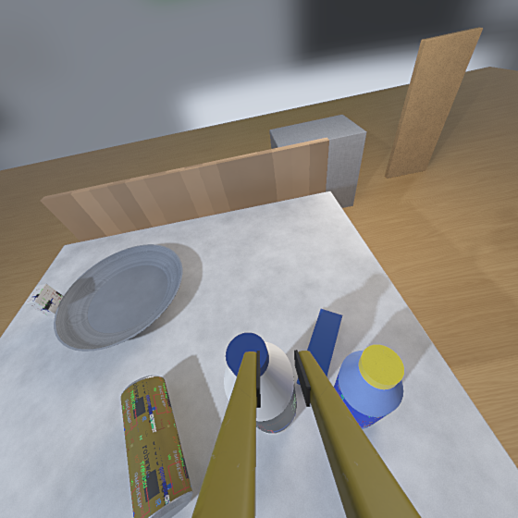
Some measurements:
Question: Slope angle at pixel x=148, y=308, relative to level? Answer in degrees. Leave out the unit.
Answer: 1

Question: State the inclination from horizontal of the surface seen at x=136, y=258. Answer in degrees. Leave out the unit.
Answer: 29

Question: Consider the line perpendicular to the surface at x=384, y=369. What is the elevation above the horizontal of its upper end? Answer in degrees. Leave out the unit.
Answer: 90

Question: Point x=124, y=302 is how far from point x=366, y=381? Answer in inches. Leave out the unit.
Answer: 16.9

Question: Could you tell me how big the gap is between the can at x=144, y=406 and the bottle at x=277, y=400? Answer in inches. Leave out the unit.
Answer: 3.1

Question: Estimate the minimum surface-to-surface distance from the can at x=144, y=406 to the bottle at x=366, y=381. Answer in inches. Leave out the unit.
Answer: 6.8

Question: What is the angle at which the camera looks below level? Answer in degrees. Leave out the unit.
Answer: 46

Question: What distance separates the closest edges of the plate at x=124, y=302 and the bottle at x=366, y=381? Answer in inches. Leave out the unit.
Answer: 10.9

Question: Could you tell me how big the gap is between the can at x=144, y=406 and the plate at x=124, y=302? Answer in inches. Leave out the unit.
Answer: 3.2

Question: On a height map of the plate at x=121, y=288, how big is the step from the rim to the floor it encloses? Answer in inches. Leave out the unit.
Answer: 1.0

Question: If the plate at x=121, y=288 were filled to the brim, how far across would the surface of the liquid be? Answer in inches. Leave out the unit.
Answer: 9.1

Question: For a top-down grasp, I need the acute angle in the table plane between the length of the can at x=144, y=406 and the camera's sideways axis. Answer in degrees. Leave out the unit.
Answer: 60

